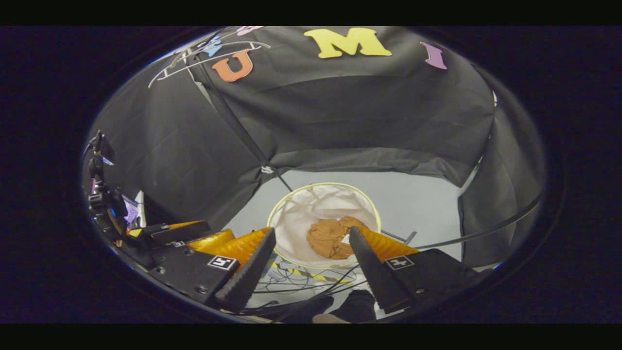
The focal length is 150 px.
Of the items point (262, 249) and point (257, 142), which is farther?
point (257, 142)

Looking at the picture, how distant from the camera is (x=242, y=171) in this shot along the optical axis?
101.9cm

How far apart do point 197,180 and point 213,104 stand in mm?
704

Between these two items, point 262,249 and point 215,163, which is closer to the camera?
point 262,249

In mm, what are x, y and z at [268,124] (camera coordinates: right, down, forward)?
(-242, -402, 745)

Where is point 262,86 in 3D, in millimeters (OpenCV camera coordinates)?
(-243, -566, 524)

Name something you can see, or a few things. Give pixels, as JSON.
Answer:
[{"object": "hamper", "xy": [323, 206]}]

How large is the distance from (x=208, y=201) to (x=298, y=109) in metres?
1.052

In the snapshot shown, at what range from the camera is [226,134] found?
726 millimetres

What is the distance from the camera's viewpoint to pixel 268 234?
0.132 meters

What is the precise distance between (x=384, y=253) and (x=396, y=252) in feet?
0.034

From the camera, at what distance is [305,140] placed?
0.851m

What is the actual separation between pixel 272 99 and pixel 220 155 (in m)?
0.560

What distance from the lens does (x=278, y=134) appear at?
810 mm

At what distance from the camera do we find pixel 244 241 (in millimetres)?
111

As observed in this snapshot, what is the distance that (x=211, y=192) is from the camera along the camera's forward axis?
40.54 inches

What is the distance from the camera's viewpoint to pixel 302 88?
0.559 meters

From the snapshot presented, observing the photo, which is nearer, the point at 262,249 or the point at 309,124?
the point at 262,249
